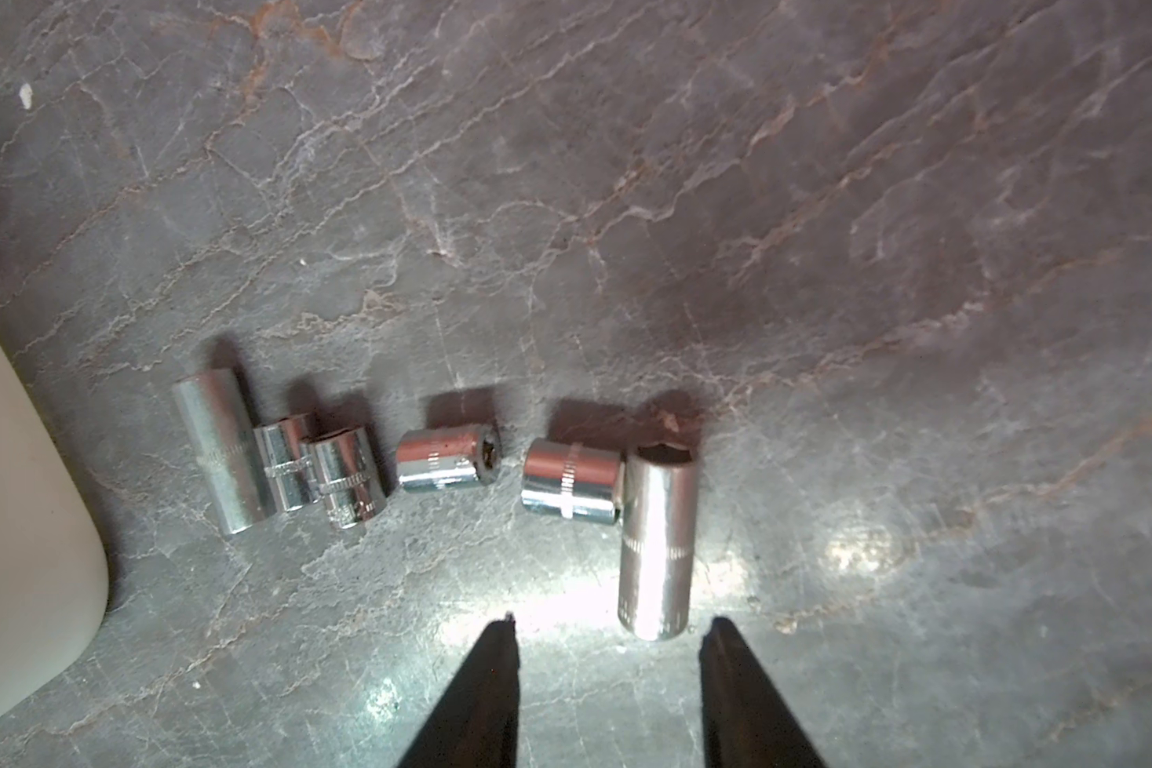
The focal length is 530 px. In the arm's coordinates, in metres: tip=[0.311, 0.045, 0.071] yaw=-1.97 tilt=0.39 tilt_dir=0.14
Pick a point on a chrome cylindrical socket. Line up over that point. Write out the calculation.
Chrome cylindrical socket: pixel (661, 467)
Spot straight below the gripper: (641, 539)
Error right in the image ≈ 0.005 m
Error up in the image ≈ 0.018 m
Image right, in the arm's axes = (cos(yaw), sin(yaw)) = (cos(-1.97), sin(-1.97)) = (-0.389, -0.921)
Image up, in the arm's axes = (-sin(yaw), cos(yaw)) = (0.921, -0.389)
Move = error right * image right + error up * image up = 0.005 * (-0.389, -0.921) + 0.018 * (0.921, -0.389) = (0.015, -0.012) m
Goal = tip + move = (0.311, 0.045) + (0.015, -0.012) = (0.326, 0.033) m
Length of the move = sqrt(0.015^2 + (-0.012)^2) = 0.019 m
Lined up already (within 0.02 m)? 0.019 < 0.02, so yes
